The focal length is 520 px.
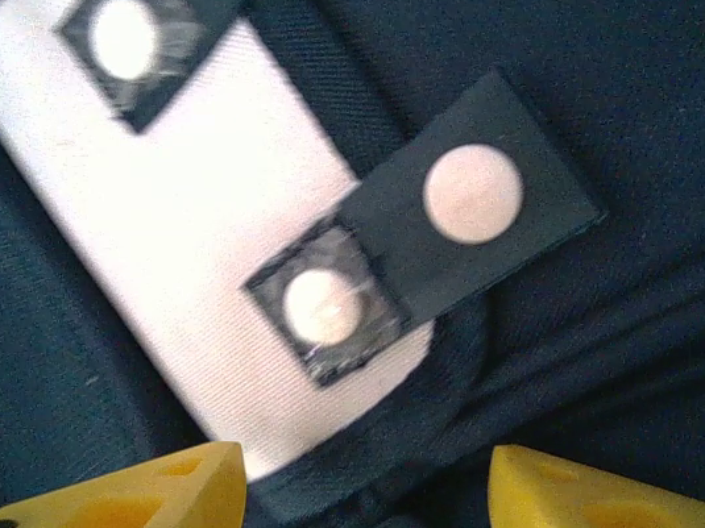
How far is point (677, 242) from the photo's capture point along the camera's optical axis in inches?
3.12

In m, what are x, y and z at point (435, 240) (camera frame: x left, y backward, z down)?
(-0.013, -0.084, -0.004)

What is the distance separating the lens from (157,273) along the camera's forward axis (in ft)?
0.355

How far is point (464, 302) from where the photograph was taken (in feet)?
0.284

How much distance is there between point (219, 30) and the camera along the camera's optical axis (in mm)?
94

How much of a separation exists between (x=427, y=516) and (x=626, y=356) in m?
0.050

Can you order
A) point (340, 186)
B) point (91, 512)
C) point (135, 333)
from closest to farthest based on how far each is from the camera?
point (91, 512), point (340, 186), point (135, 333)

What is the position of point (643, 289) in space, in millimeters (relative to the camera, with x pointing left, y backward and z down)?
(-47, -82, 4)

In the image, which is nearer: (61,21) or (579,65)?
(579,65)

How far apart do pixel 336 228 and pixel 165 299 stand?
4.2 cm

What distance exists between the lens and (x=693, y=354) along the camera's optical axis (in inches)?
3.19

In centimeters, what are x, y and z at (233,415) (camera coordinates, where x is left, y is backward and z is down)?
(2.4, -10.6, 3.1)

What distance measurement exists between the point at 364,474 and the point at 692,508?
0.055 meters

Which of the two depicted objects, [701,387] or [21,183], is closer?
[701,387]

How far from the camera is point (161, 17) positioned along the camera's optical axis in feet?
0.320

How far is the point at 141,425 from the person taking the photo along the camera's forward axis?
0.111m

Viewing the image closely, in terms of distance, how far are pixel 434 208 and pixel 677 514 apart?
5.4 centimetres

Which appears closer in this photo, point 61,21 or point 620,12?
point 620,12

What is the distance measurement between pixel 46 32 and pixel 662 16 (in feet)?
0.372

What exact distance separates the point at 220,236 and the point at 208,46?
0.035 meters

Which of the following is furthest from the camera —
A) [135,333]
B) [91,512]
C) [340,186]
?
[135,333]

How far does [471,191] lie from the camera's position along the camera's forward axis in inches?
3.14

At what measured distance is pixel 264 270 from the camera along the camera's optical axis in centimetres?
9.8
